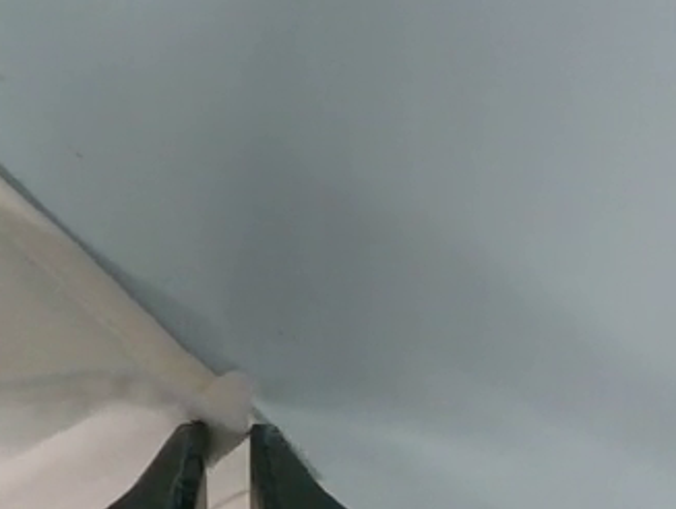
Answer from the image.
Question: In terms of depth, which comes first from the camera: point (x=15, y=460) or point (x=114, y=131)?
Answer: point (x=114, y=131)

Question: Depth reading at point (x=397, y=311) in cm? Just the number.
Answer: 14

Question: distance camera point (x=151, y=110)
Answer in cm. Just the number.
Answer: 13

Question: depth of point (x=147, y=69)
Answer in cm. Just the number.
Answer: 13

